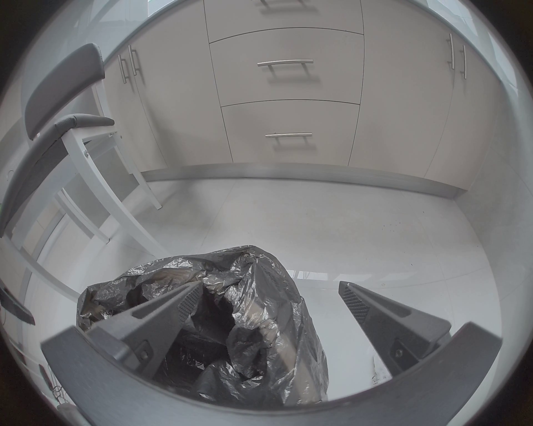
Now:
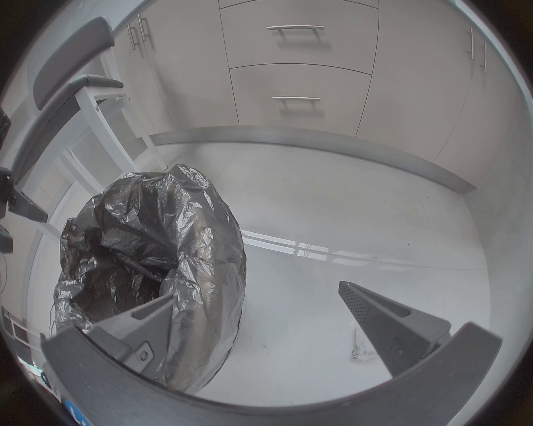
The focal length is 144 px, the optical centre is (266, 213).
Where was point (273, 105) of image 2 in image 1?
[266, 142]
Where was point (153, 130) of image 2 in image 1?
[145, 167]
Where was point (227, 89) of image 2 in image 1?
[220, 127]
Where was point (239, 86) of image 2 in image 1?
[232, 124]
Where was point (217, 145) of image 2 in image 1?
[211, 182]
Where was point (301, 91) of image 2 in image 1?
[294, 127]
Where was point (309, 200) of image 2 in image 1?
[311, 236]
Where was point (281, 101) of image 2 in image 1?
[274, 138]
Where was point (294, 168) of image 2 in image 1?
[292, 203]
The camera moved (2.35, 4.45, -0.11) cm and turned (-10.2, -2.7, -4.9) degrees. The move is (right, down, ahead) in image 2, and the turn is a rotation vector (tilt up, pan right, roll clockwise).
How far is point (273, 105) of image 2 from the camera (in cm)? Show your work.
In image 1: (266, 142)
Lens distortion: too large to triangulate
Estimated depth ≈ 43.4 cm
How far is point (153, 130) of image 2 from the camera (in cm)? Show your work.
In image 1: (145, 167)
Lens distortion: too large to triangulate
Estimated depth ≈ 63.2 cm
